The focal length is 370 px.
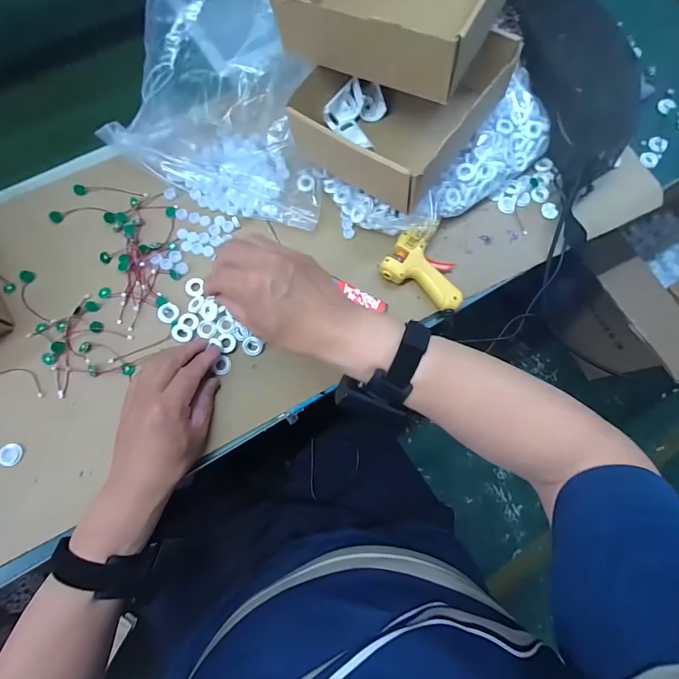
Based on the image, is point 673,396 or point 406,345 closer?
point 406,345

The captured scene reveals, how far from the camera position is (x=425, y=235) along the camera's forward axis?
453 millimetres

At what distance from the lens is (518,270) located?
46.8 cm

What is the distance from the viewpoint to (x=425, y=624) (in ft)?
0.915

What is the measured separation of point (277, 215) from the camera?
0.466m

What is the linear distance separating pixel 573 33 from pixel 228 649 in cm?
79.3

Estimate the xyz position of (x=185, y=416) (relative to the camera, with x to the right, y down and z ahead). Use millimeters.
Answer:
(-153, 76, 366)

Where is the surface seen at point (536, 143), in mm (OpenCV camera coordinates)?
(257, -255, 480)

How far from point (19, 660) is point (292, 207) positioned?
492 millimetres

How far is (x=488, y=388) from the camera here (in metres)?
0.318

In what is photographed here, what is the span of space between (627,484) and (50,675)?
0.466 m

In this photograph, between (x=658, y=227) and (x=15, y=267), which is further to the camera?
(x=658, y=227)

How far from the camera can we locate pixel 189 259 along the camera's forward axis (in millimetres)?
462

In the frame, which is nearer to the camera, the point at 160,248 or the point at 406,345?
the point at 406,345

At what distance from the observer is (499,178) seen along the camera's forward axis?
1.573ft

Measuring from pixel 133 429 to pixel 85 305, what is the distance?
184 mm

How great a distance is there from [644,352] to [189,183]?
3.620 feet

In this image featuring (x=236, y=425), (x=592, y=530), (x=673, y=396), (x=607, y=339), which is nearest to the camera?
(x=592, y=530)

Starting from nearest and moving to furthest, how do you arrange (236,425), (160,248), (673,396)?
1. (236,425)
2. (160,248)
3. (673,396)

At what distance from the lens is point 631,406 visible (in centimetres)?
115.3

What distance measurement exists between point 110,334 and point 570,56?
0.662 meters

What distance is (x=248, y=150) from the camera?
18.94 inches

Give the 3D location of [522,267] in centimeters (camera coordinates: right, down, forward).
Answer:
(23.2, -9.2, 46.8)
